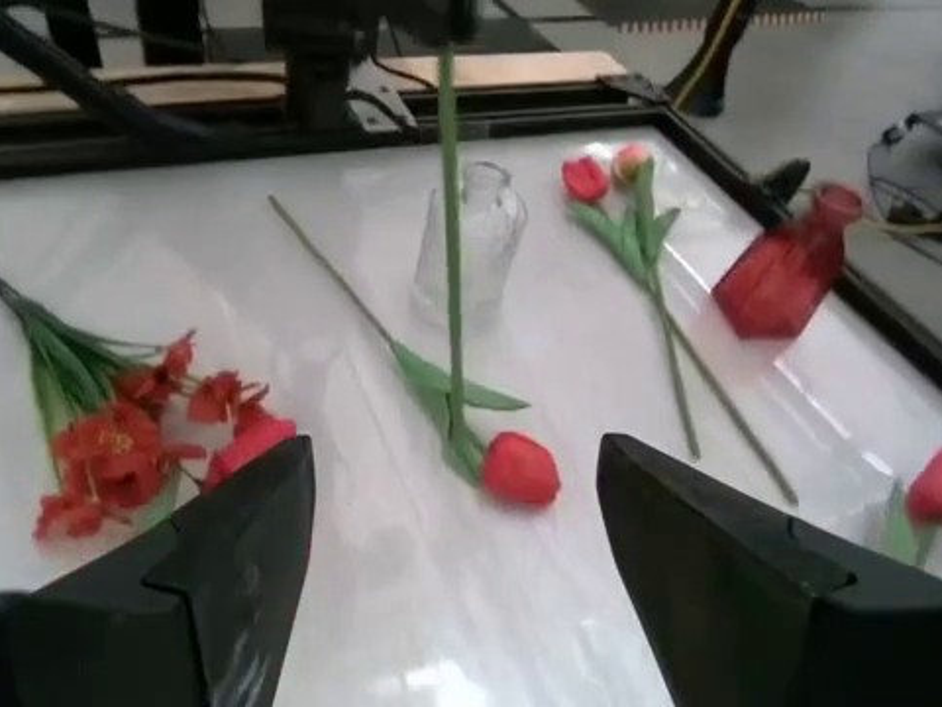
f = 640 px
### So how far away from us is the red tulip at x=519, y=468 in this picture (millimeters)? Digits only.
342

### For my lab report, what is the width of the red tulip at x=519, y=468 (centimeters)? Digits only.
4.1

